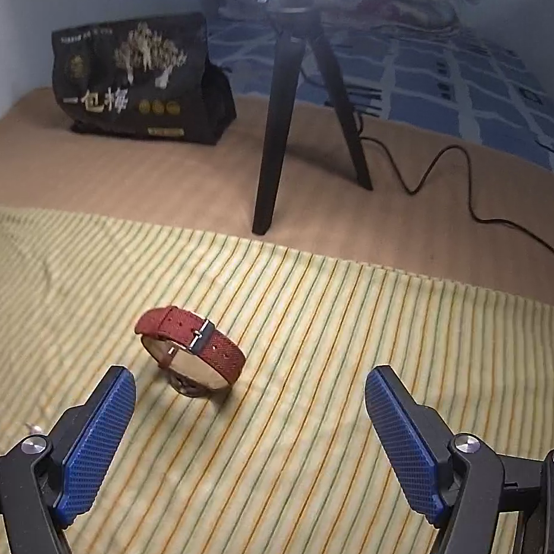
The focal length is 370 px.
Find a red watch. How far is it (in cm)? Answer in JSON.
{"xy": [183, 345], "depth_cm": 17.1}
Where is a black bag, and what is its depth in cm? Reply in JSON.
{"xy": [143, 78], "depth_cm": 34.6}
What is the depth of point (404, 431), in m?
0.08
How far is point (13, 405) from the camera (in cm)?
19.8
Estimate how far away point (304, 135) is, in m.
0.39
